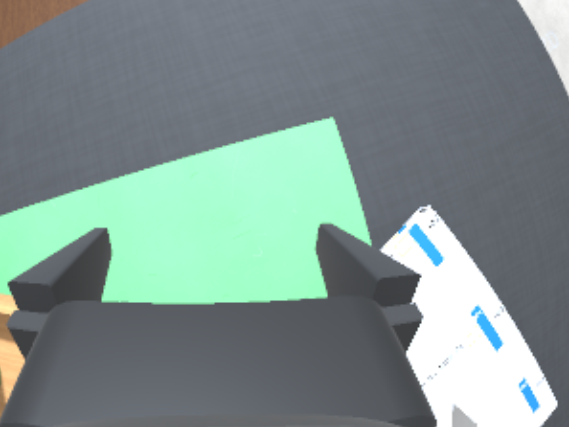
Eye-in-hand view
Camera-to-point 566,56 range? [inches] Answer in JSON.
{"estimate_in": 12.0}

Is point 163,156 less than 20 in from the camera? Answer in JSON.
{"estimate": true}

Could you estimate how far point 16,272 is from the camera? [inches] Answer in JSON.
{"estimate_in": 8.7}

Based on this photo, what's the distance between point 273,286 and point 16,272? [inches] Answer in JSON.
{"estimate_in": 8.1}

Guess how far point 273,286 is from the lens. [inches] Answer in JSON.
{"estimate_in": 9.1}

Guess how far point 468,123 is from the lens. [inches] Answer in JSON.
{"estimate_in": 9.8}

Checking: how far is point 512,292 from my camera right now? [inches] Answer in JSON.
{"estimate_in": 9.5}

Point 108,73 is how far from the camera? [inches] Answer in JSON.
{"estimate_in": 9.4}

